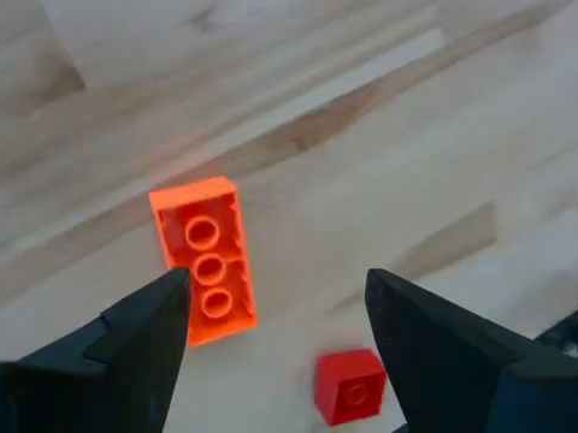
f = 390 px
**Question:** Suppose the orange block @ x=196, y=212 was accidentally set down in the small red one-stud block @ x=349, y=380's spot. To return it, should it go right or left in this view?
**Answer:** left

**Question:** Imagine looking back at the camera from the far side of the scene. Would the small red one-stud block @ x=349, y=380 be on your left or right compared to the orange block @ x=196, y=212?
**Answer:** left

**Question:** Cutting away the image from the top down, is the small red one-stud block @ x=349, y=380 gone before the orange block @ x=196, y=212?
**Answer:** no

